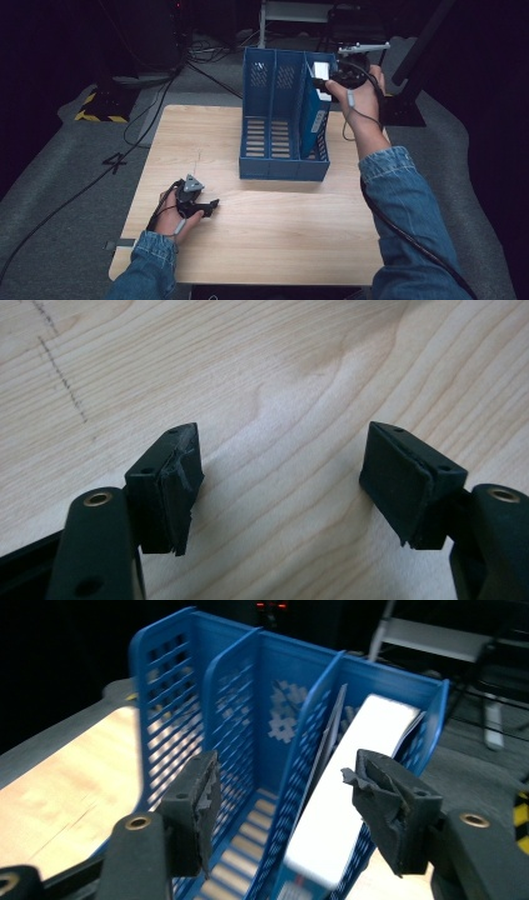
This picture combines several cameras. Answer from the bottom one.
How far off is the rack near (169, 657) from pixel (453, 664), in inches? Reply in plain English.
The segment joining pixel (453, 664) and the rack near (169, 657) has a length of 83.8in.
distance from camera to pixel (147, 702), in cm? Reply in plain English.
The camera is separated from pixel (147, 702) by 27.6cm.
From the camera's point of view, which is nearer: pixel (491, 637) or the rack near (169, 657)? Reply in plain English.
Looking at pixel (491, 637) and the rack near (169, 657), what sits nearer the lens is the rack near (169, 657).
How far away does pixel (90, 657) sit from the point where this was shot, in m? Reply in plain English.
Pixel (90, 657) appears at a camera distance of 1.327m.
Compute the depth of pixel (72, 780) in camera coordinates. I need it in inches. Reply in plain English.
The camera is separated from pixel (72, 780) by 18.3in.
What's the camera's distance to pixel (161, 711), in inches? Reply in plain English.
The distance between the lens and pixel (161, 711) is 11.7in.
